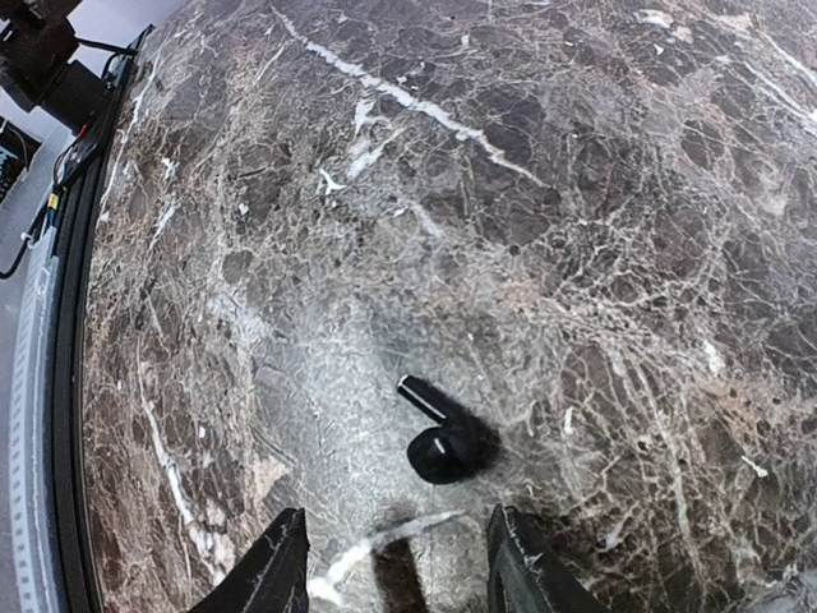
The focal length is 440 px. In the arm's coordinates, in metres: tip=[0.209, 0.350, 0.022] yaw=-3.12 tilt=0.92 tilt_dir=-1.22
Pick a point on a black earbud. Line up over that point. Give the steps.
Black earbud: at (443, 454)
Spot straight below the gripper: (418, 525)
Error right in the picture ≈ 0.010 m
Error up in the picture ≈ 0.018 m
Picture right, in the arm's axes = (cos(yaw), sin(yaw)) = (cos(-3.12), sin(-3.12)) = (-1.000, -0.022)
Picture up, in the arm's axes = (-sin(yaw), cos(yaw)) = (0.022, -1.000)
Move = error right × picture right + error up × picture up = 0.010 × (-1.000, -0.022) + 0.018 × (0.022, -1.000) = (-0.010, -0.018) m
Target = tip + move = (0.209, 0.350) + (-0.010, -0.018) = (0.199, 0.332) m
Distance to move = √((-0.010)² + (-0.018)²) = 0.021 m
Lined up to begin with (within 0.02 m)? 0.021 ≥ 0.02, so no
